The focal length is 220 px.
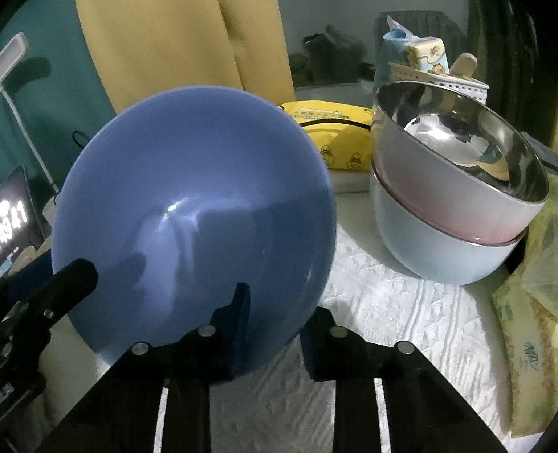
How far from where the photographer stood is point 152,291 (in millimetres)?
140

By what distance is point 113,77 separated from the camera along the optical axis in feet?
0.525

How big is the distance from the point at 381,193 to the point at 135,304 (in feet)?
0.570

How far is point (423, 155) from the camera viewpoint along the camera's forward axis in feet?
0.225

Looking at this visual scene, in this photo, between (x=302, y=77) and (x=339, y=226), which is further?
(x=302, y=77)

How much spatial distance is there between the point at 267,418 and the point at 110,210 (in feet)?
0.572

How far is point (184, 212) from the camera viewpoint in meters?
0.168

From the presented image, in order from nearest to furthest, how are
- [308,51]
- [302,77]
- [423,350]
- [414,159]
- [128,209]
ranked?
[414,159] < [423,350] < [128,209] < [308,51] < [302,77]

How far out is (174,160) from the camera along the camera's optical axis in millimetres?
149

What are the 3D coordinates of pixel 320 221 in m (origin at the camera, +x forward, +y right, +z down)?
(0.102, 0.019, -0.003)

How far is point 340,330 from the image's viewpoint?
78mm

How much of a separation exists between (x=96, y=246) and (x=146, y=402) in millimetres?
127

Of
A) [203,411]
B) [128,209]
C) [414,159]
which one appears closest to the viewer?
[203,411]

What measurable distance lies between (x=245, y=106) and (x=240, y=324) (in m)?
0.116

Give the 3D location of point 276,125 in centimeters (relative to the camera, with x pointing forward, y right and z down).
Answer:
(11.3, -0.1, -5.5)

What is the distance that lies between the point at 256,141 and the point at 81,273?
0.125 m

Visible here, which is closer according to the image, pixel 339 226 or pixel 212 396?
pixel 212 396

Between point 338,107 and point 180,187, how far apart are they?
0.172m

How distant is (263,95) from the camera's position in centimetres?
22.6

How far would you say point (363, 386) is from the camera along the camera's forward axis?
51 millimetres

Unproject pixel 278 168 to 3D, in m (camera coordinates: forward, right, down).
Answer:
(0.127, 0.000, -0.034)

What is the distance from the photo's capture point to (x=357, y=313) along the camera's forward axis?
0.128 m
